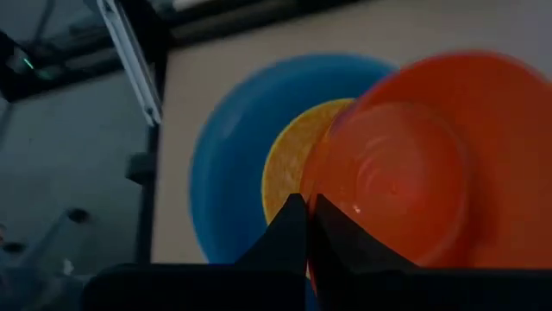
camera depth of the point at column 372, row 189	12.6 centimeters.
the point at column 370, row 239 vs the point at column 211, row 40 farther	The point at column 211, row 40.
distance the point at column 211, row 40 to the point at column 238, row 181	26.8 centimeters.
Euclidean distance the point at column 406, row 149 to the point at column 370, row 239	7.4 centimeters.
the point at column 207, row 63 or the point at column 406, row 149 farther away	The point at column 207, row 63.
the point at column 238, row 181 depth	18.8 centimeters.
